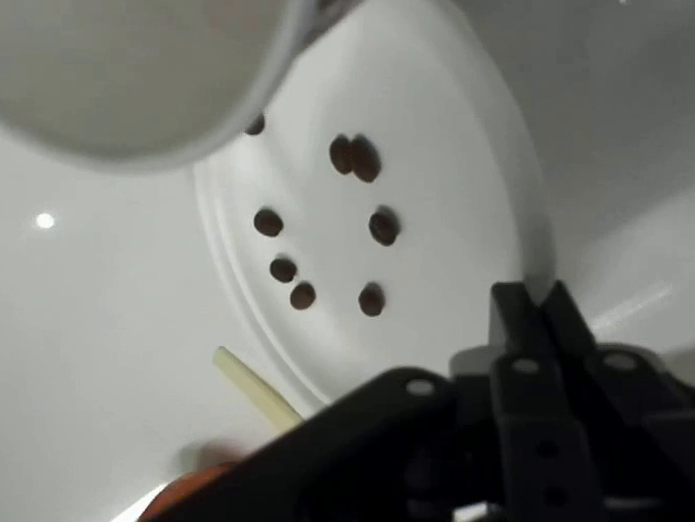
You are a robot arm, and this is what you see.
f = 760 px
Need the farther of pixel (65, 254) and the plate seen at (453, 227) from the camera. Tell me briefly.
Pixel (65, 254) is the more distant one.
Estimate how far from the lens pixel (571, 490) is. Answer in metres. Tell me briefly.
It's roughly 0.088 metres from the lens.
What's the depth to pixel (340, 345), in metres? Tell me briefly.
0.259 metres from the camera.
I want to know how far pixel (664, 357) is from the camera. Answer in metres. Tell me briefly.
0.211 metres from the camera.
